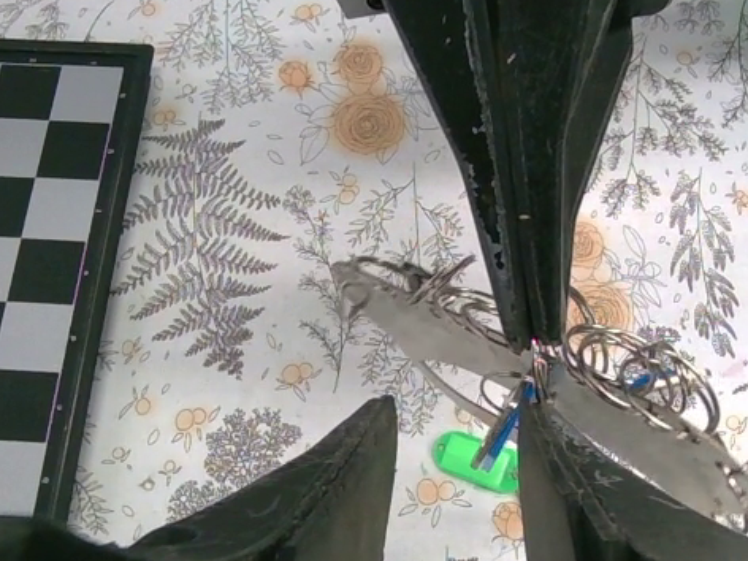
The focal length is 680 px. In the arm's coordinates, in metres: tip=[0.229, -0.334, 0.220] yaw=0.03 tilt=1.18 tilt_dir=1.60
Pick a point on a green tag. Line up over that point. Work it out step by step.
Green tag: at (454, 466)
Going straight down, the gripper lands at: (463, 491)
Error right in the picture ≈ -0.005 m
Error up in the picture ≈ 0.012 m
Picture right, in the arm's axes = (cos(yaw), sin(yaw)) = (cos(0.03), sin(0.03)) = (1.000, 0.030)
Picture up, in the arm's axes = (-sin(yaw), cos(yaw)) = (-0.030, 1.000)
Move = error right × picture right + error up × picture up = -0.005 × (1.000, 0.030) + 0.012 × (-0.030, 1.000) = (-0.005, 0.012) m
Target = tip + move = (0.229, -0.334) + (-0.005, 0.012) = (0.224, -0.322) m
Length of the move = √((-0.005)² + 0.012²) = 0.013 m
Lined up already (within 0.02 m)? 0.013 < 0.02, so yes
